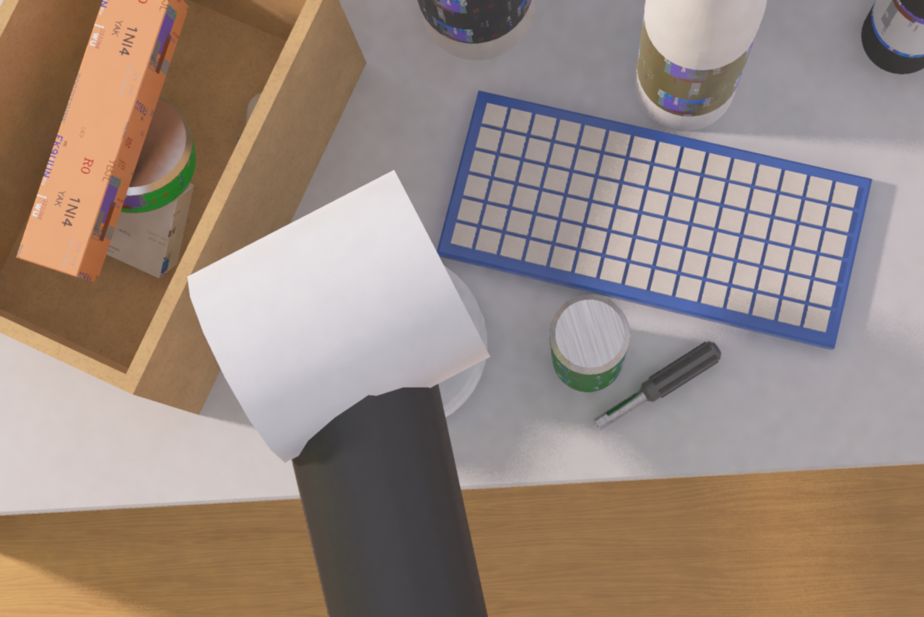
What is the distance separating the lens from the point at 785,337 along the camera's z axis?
3.545 feet

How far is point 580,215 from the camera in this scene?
109.7 centimetres

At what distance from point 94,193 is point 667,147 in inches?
16.43

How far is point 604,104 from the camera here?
1126 mm

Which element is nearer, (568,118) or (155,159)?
(155,159)

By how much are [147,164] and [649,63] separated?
0.358m

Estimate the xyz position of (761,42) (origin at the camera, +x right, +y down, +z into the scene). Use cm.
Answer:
(22.8, -20.3, 112.4)

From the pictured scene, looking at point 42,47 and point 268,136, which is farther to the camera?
point 42,47

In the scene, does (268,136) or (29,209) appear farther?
(29,209)

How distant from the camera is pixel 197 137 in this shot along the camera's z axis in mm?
1143

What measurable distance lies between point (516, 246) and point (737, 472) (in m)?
0.232

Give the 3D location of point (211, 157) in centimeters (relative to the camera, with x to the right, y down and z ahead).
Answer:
(-19.4, -11.7, 114.0)

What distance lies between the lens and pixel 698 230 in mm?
1088

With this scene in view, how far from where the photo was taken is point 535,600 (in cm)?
178.2

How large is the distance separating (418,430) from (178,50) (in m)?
0.587

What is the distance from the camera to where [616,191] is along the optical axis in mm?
1097

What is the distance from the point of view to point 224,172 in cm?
96.3
